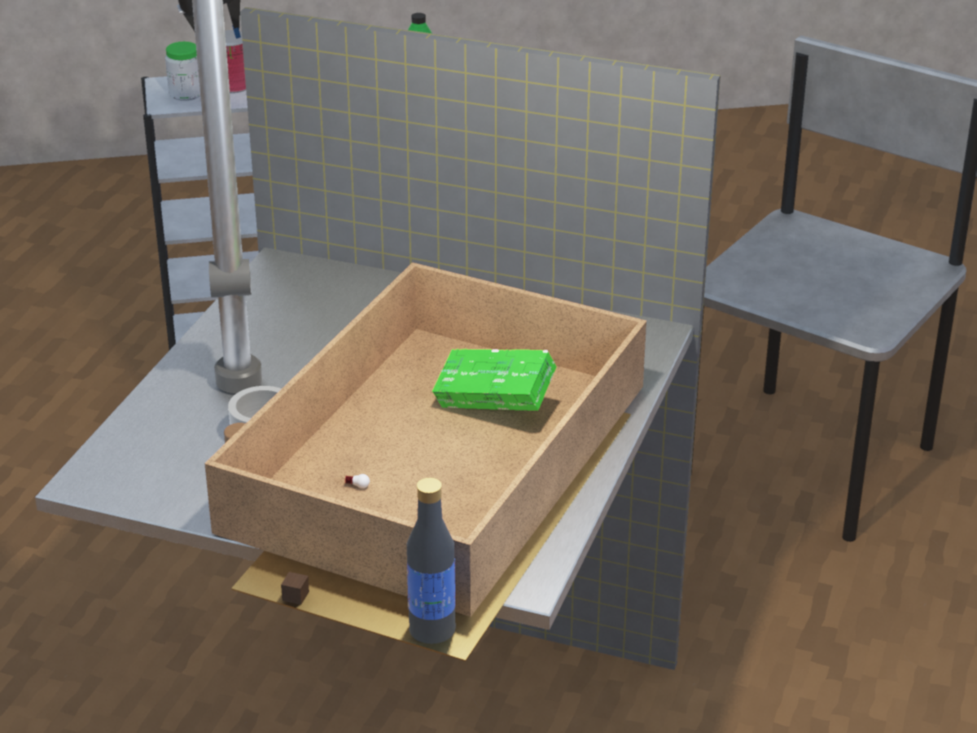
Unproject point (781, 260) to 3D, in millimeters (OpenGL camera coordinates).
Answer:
(594, 215, -3810)

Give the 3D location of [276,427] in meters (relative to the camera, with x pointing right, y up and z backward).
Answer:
(-0.302, -0.088, -2.679)

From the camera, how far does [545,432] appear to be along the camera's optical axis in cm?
279.8

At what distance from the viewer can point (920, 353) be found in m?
4.37

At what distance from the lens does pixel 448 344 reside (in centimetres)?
300.1

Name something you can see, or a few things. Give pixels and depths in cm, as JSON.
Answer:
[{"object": "cube", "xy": [295, 588], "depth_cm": 246.1}, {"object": "bulb", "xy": [357, 480], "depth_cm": 267.1}]

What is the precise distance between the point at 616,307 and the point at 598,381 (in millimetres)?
412

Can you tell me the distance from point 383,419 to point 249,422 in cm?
27.3

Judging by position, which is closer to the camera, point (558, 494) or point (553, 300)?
point (558, 494)

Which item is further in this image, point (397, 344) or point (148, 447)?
point (397, 344)

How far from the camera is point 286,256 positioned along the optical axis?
3.25 meters

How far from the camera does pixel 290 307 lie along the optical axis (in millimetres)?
3106

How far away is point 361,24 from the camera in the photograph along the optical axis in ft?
9.82

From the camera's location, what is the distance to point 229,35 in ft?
12.50

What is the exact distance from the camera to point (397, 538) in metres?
2.44

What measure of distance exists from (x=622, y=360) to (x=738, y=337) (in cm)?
169.4

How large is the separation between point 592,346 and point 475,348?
20.3 centimetres

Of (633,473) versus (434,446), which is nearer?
(434,446)
